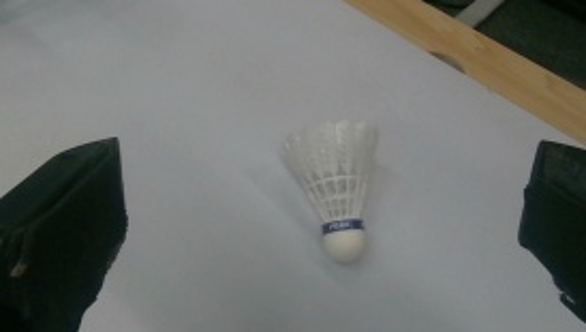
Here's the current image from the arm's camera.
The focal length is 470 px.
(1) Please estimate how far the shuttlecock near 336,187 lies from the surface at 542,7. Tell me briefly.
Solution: Estimated: 1851 millimetres.
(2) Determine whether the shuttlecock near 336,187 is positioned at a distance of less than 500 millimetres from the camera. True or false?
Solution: true
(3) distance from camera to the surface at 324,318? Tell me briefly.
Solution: Close to 271 millimetres.
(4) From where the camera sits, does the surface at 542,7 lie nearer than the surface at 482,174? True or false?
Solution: false
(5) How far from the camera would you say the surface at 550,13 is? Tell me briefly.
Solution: Close to 1745 millimetres.
